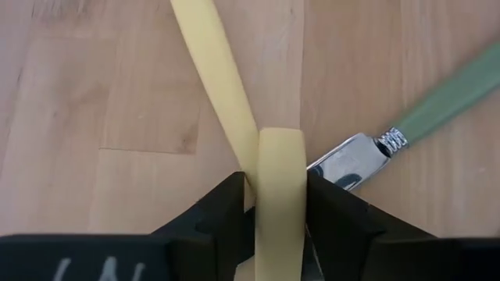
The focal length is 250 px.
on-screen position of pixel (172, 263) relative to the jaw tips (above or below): Below
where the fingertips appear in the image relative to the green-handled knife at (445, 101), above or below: Below
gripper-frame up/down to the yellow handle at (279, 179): Up by 0.010 metres
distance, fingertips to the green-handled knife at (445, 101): 0.080 metres
